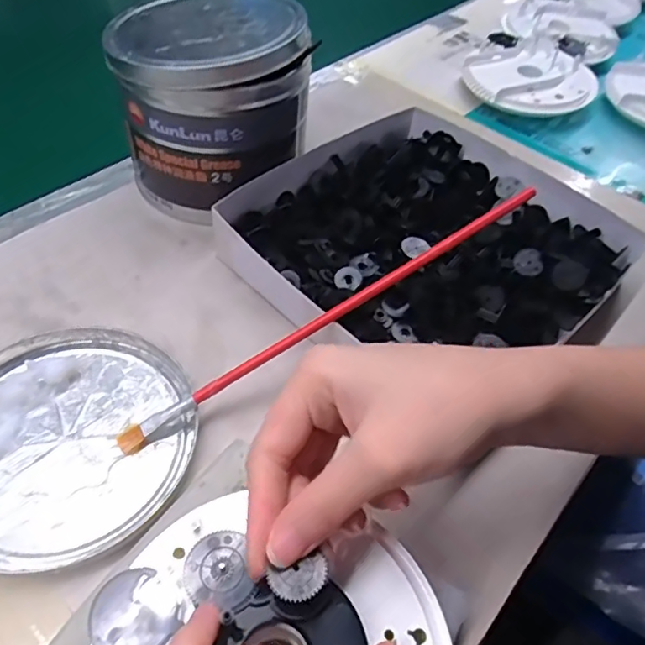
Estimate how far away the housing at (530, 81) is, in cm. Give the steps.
Edge pixels: (462, 77), (597, 77)
Real size across the view ≈ 12.9 cm
Size in the image = 597 − 462 = 135 px
Focal length ≈ 540 px
Depth = focal length × real size / size in the image = 540 × 12.9 / 135 = 51.6 cm
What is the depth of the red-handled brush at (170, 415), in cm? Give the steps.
Edge pixels: (119, 449), (526, 202)
Real size across the view ≈ 25.0 cm
Size in the image = √((526 − 119)² + (449 − 202)²) = 476 px
Depth = focal length × real size / size in the image = 540 × 25.0 / 476 = 28.4 cm
